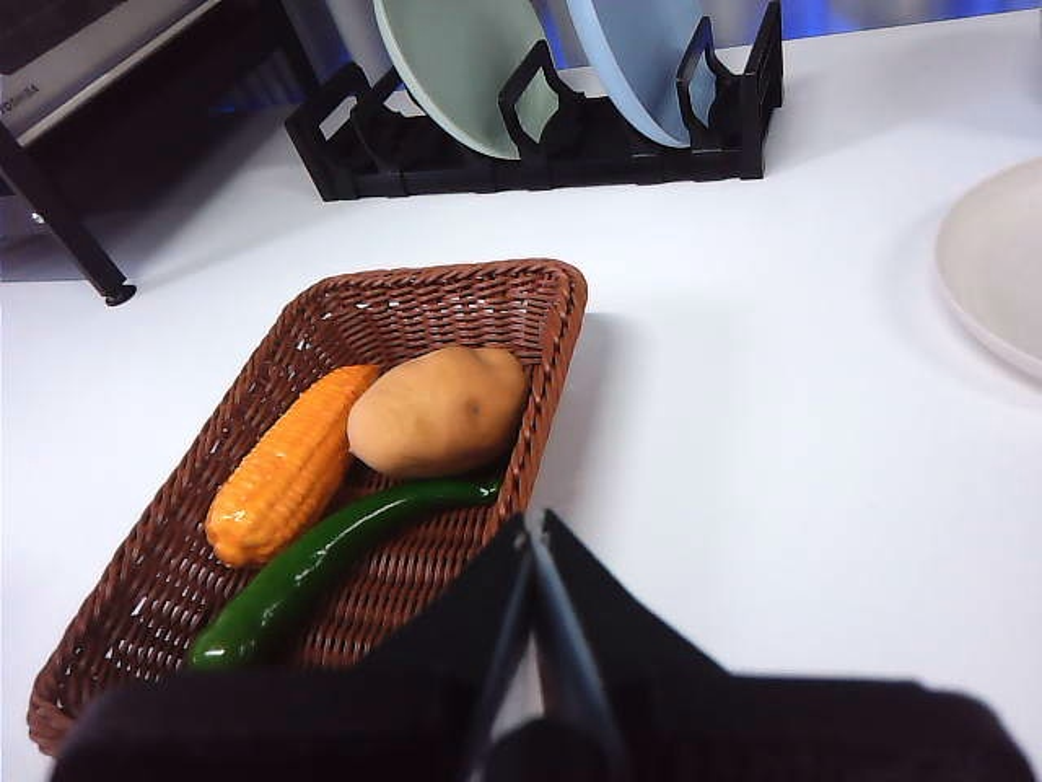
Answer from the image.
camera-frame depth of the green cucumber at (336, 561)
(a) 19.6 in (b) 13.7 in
b
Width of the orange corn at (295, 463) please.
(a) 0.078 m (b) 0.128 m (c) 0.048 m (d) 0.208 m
c
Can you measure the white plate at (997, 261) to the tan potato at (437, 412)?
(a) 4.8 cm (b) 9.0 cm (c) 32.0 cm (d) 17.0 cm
c
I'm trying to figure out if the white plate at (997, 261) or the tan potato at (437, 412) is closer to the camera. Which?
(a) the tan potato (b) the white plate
a
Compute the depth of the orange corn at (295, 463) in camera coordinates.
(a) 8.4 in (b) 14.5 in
b
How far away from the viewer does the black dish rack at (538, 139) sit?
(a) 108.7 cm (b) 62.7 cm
b
